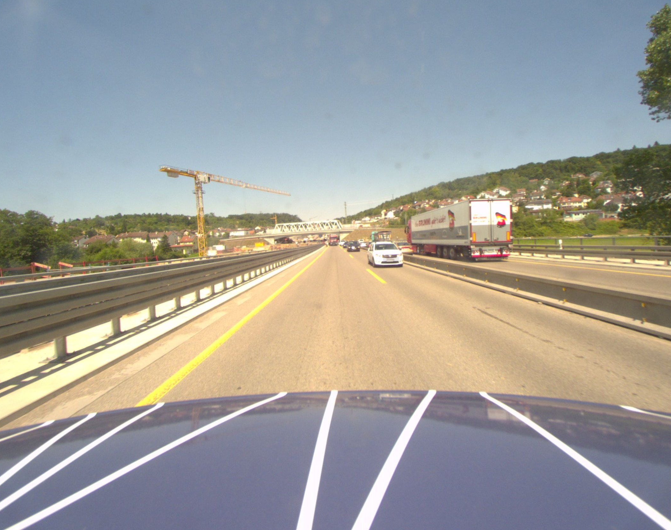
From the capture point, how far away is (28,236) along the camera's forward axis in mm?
65080

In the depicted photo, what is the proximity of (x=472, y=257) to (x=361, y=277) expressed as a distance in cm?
929

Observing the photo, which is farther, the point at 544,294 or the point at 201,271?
the point at 201,271

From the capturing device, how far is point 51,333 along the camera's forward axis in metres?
3.67

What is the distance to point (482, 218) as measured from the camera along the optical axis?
17.1 metres

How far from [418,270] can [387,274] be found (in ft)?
7.81

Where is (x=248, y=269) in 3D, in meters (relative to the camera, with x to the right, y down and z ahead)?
(-3.54, 0.15, 11.79)

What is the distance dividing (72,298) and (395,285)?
349 inches

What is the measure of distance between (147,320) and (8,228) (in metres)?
87.8

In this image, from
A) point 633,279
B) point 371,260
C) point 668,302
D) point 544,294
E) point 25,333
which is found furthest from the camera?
point 371,260

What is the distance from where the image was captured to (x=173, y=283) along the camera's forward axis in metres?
6.52

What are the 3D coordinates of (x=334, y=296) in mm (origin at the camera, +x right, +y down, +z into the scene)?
(-7, 959, 9051)

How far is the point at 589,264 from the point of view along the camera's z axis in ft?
48.5

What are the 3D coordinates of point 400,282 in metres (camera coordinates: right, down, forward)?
(2.56, 0.68, 11.32)

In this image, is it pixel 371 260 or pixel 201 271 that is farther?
pixel 371 260

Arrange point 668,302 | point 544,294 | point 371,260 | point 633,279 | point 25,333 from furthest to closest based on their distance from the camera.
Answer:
point 371,260 > point 633,279 > point 668,302 > point 544,294 > point 25,333

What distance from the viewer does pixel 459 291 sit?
29.9 feet

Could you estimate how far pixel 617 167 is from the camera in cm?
2136

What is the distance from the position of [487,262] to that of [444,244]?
3679mm

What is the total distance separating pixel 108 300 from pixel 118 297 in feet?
0.72

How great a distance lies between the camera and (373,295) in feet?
29.4

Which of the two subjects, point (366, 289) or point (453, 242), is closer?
point (366, 289)

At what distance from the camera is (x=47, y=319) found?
11.9 ft
